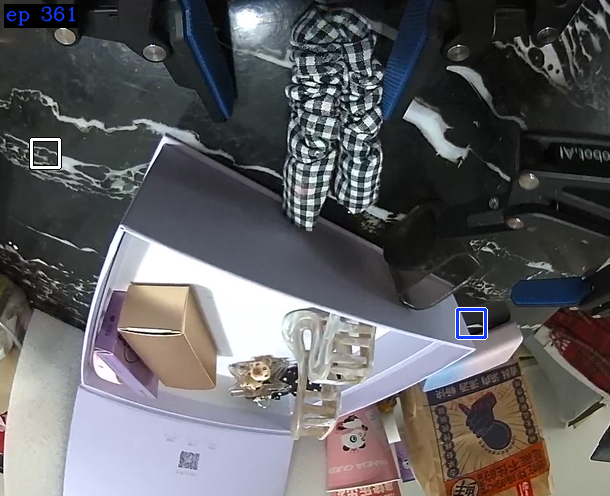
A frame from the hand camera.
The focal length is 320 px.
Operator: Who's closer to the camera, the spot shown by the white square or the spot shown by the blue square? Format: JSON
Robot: {"answer": "spot shown by the white square"}
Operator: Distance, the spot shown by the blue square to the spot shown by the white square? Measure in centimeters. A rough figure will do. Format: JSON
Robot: {"answer_cm": 38}
